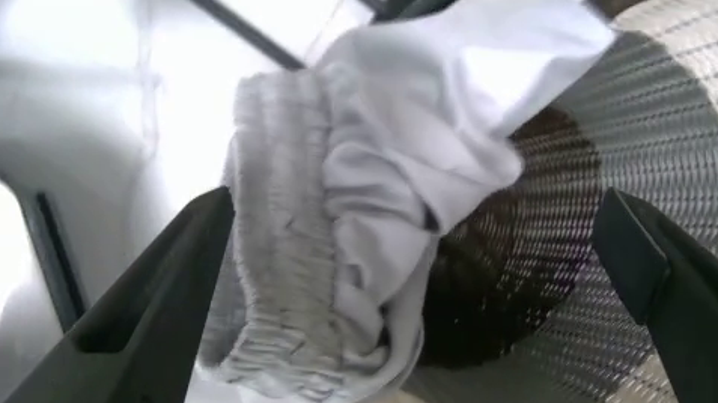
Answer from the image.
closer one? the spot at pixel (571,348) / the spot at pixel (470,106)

spot at pixel (470,106)

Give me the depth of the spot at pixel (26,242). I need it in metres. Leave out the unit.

0.344

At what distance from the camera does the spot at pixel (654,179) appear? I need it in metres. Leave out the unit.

0.554

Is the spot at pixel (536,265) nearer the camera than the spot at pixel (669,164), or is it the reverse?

spot at pixel (669,164)

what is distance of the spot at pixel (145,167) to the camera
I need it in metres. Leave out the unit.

0.585

